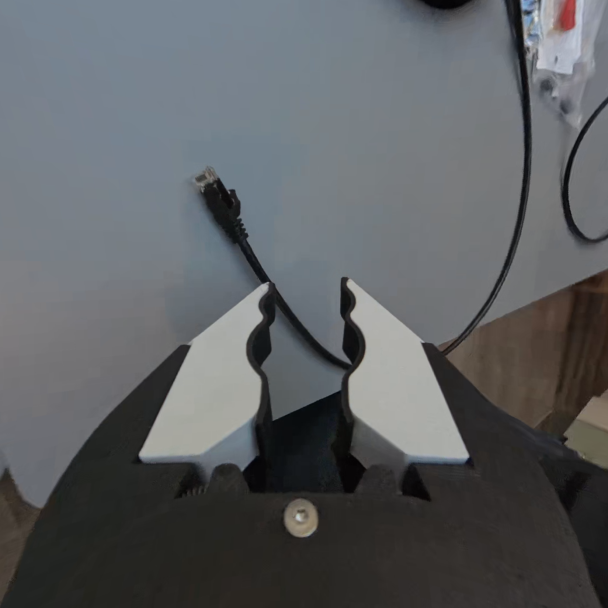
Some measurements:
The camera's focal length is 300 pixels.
Query: closest to cam between the point at (195, 574) and the point at (344, 395)?
Result: the point at (195, 574)
Query: How far into the scene is the point at (58, 178), counting from the camera in centimetres?
Result: 13.6 centimetres
Query: Between the point at (355, 515) and the point at (520, 342), which is at greater depth?
Result: the point at (520, 342)
Query: closest to cam between the point at (414, 8) and the point at (483, 291)?
Result: the point at (414, 8)
